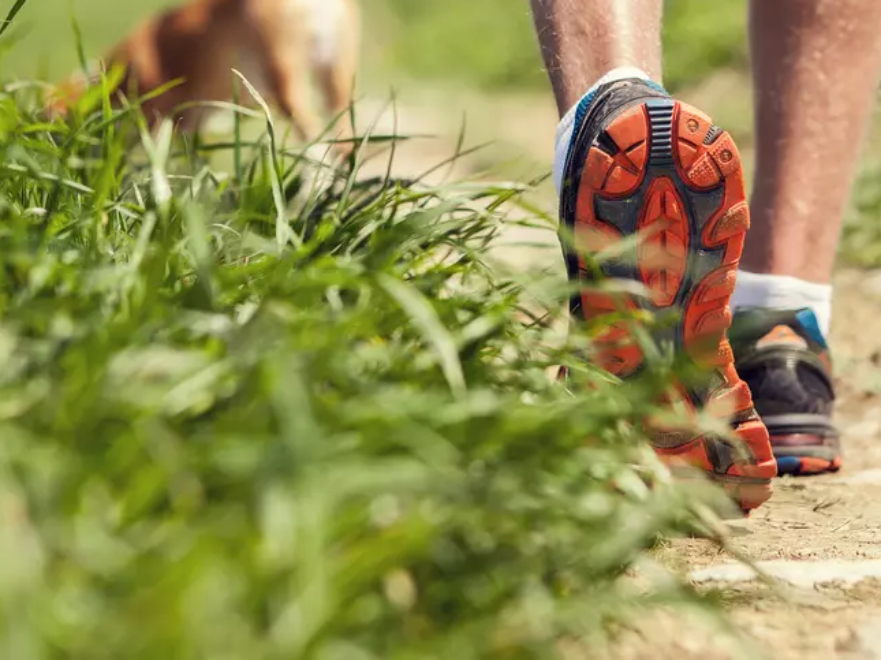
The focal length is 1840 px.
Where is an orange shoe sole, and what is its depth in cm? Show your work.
Location: (679, 271)
Opposite edges: (638, 107), (745, 513)
Span in the image = sqrt((745 - 638)^2 + (513 - 107)^2) = 420 px
Real span: about 24.6 cm
Depth = focal length * real span / span in the image = 1840 * 24.6 / 420 = 107.8 cm
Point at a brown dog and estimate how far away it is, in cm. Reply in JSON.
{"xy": [256, 25], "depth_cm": 267.4}
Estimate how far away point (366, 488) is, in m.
0.940
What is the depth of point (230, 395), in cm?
97.6
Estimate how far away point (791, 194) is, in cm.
125.0
